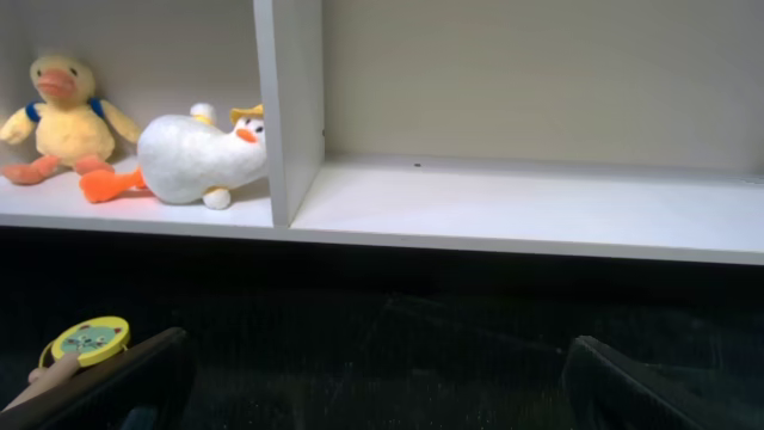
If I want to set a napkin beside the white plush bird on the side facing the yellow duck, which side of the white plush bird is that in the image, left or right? left
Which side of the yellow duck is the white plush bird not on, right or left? left
